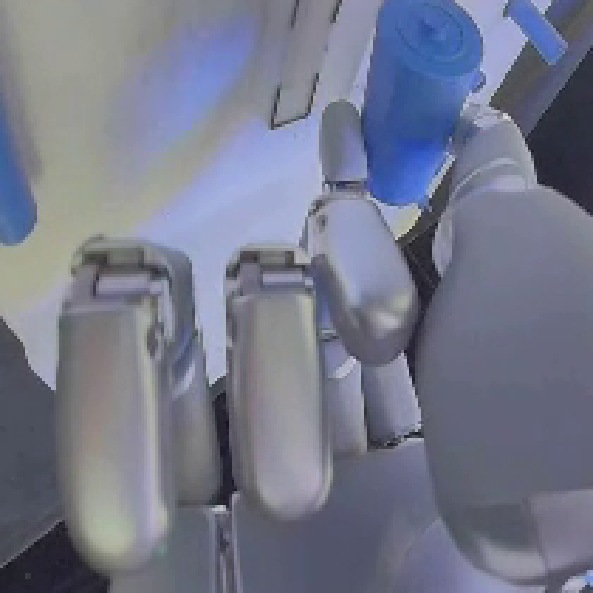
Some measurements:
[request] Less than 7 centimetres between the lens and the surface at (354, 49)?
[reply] no
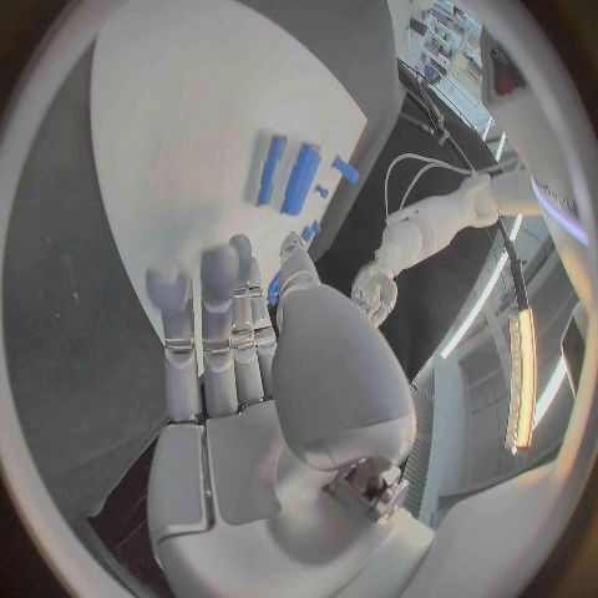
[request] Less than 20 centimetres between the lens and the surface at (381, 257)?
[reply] no
